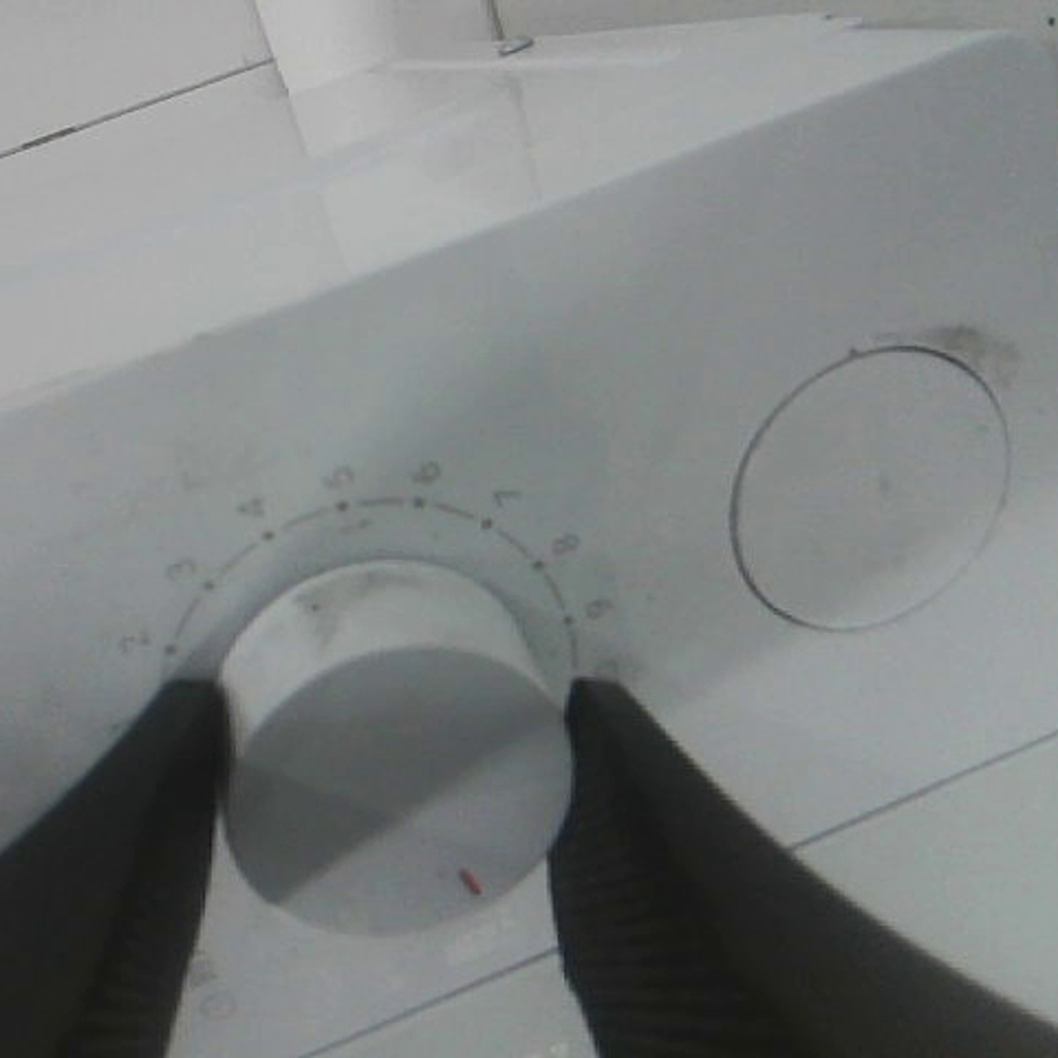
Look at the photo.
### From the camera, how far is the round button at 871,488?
4.9 inches from the camera.

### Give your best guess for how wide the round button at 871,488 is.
About 1.3 inches, judging by the image.

